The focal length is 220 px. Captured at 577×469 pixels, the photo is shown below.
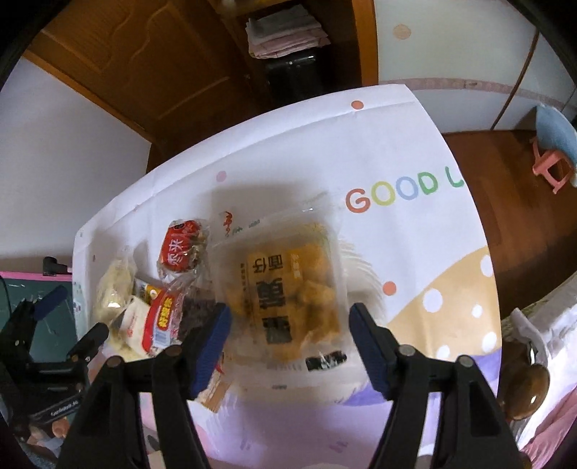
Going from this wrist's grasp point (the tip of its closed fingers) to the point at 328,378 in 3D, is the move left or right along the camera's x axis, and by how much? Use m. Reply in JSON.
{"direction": "right", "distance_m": 0.029}

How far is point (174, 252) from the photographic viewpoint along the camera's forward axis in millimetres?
169

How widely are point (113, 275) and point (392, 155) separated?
10.86 inches

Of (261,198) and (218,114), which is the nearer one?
(261,198)

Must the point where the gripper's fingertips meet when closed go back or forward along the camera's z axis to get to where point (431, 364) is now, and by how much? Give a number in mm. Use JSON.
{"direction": "back", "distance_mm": 64}

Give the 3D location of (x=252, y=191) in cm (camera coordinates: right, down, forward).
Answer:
(-3.2, -5.1, 19.0)

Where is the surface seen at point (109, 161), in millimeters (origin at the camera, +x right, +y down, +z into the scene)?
(-1005, -484, 851)

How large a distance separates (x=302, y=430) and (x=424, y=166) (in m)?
0.247

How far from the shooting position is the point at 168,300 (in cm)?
16.7

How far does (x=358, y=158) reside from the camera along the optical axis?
0.168m

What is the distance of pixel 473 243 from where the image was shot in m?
0.129

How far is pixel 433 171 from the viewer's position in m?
0.147

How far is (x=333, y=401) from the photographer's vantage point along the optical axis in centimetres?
14.1

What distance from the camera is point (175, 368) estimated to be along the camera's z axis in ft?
0.208

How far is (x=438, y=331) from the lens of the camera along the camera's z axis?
12.8 cm

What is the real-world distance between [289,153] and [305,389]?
7.89 inches

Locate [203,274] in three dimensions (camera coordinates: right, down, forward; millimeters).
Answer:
(-71, 21, 171)

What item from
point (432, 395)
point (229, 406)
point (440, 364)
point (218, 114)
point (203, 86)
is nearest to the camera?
point (440, 364)

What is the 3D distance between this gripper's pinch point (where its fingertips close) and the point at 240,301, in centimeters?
3.2

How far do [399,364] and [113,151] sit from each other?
146.0 cm

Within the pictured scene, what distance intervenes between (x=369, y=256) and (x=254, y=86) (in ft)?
4.222

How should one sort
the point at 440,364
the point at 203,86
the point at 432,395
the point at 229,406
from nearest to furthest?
the point at 440,364 → the point at 432,395 → the point at 229,406 → the point at 203,86

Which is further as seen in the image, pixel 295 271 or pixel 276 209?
pixel 276 209

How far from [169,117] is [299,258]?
147.8 centimetres

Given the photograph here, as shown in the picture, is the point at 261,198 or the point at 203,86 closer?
the point at 261,198

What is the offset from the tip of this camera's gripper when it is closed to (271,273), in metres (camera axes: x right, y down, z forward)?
(-0.012, -0.022, -0.002)

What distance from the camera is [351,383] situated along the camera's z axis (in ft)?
0.460
